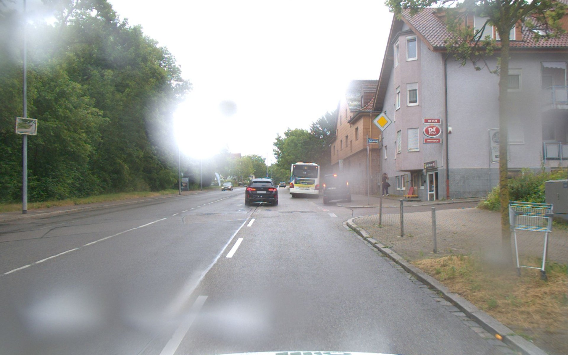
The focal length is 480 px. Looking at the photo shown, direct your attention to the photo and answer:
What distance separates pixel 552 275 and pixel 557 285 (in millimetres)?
660

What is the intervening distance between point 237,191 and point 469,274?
67.7ft

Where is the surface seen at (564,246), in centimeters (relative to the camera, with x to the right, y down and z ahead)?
(537, 134, 932)

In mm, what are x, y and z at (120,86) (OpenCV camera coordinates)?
(-13866, -6903, 39434)

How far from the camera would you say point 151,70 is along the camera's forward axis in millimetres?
42815

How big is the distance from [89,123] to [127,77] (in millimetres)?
12947

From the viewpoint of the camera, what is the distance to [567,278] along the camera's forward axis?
20.3 ft

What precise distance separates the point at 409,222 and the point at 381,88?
86.1ft

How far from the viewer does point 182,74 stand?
69853mm

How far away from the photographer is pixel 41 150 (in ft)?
106

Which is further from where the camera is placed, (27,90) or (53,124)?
(53,124)

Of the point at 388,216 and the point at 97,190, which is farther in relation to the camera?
the point at 97,190

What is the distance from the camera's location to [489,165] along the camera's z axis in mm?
26365

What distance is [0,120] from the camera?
78.1 feet

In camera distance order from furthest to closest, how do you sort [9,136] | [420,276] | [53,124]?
1. [53,124]
2. [9,136]
3. [420,276]

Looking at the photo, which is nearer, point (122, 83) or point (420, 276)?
point (420, 276)

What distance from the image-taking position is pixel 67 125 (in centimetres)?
3259

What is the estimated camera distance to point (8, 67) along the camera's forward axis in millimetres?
22519

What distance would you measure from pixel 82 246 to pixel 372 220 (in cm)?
885

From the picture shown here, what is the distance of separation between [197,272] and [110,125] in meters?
36.6

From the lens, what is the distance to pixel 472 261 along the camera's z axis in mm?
7323

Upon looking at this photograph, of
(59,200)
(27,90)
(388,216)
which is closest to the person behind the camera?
(388,216)

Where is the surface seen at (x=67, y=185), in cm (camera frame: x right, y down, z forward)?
(-1445, 70, 3117)
